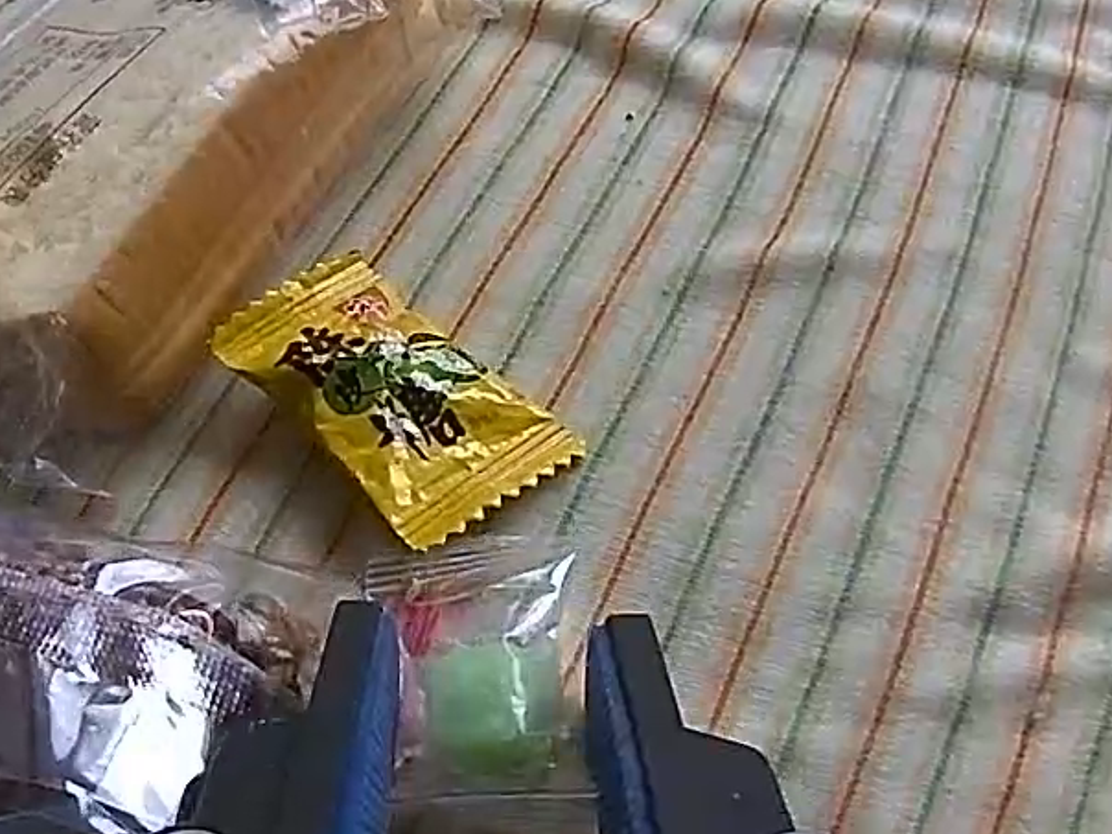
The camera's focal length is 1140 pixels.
- the yellow wrapper at <426, 428> width estimate: 2.3 cm.
